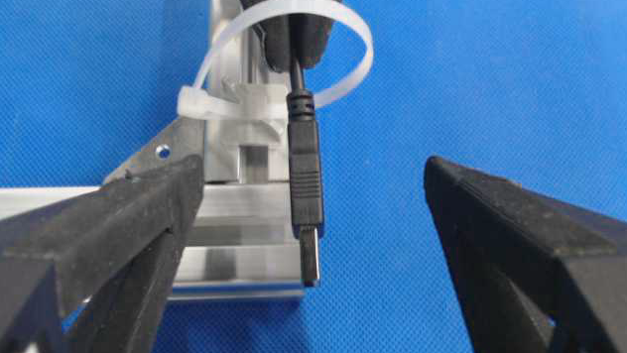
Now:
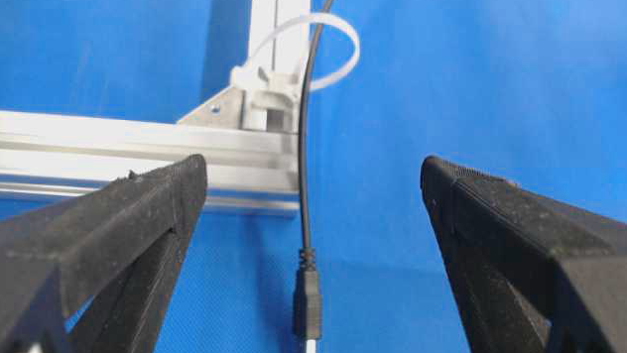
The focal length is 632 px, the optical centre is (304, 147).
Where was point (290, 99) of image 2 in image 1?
[275, 129]
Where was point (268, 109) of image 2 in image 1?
[242, 146]
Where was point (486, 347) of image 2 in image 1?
on the gripper
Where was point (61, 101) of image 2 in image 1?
out of view
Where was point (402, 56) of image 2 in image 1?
[444, 28]
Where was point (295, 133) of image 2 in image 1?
[287, 179]
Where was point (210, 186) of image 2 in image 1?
hidden
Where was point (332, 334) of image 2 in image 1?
out of view
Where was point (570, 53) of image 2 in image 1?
out of view
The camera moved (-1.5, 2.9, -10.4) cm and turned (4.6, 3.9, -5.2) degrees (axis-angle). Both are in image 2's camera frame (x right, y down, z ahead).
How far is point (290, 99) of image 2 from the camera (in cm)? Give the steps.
Same point in image 1: (275, 129)
Lens distortion: small
Without the rotation = (275, 129) rotated by (-4.6, -3.9, 5.2) degrees = (231, 175)
Shift in y = 175 - 99 = 76 px
Pixels from centre = 175 - 147 = 28 px
Depth = (focal length * move down - pixels from centre * move ahead) / shift = (632 * 2.9 - 28 * (-10.4)) / 76 = (1832.8 - (-291.2)) / 76 = 2124 / 76 = 27.9 cm
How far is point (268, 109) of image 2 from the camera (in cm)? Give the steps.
Same point in image 1: (242, 146)
Lens distortion: small
Without the rotation = (242, 146) rotated by (-4.6, -3.9, 5.2) degrees = (196, 189)
Shift in y = 189 - 109 = 80 px
Pixels from centre = 189 - 147 = 42 px
Depth = (focal length * move down - pixels from centre * move ahead) / shift = (632 * 2.9 - 42 * (-10.4)) / 80 = (1832.8 - (-436.8)) / 80 = 2269.6 / 80 = 28.4 cm
